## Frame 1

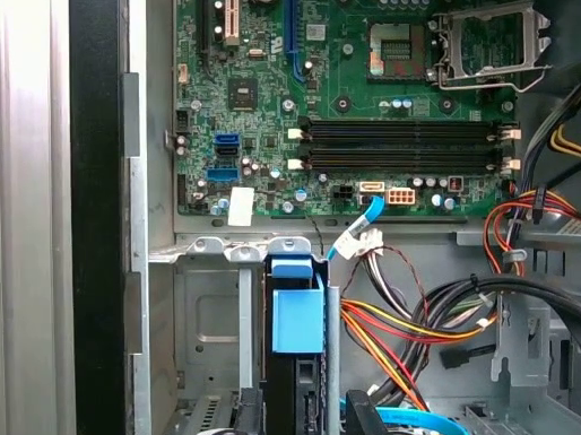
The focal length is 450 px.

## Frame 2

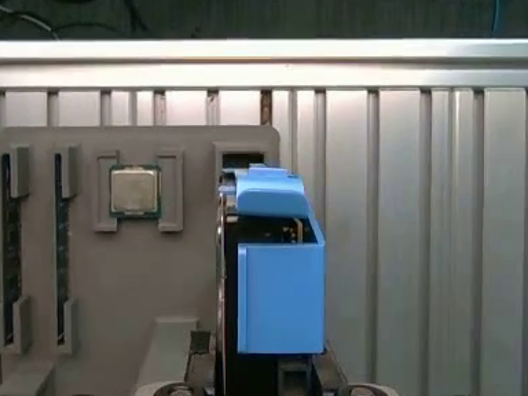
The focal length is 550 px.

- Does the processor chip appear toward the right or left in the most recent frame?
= left
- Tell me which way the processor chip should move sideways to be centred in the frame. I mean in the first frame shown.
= left
